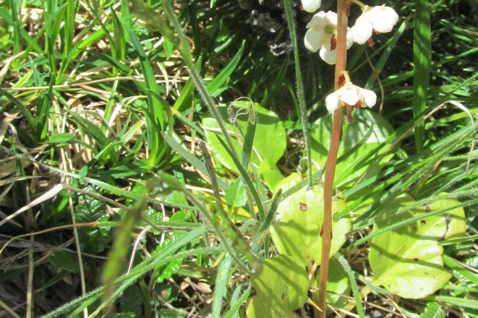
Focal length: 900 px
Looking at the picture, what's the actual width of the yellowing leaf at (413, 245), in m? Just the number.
0.031
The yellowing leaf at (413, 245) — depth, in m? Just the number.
0.310
